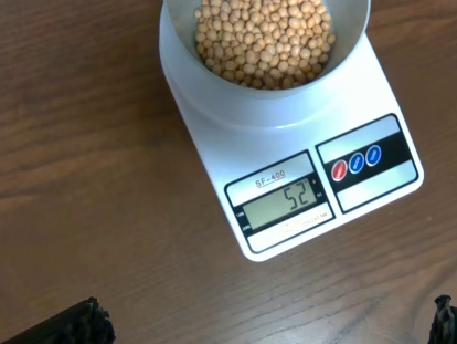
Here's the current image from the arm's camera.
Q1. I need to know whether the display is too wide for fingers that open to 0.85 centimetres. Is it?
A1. Yes

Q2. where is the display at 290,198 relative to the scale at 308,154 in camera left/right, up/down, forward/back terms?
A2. Left by 1.3 centimetres; down by 3.2 centimetres; back by 0.1 centimetres

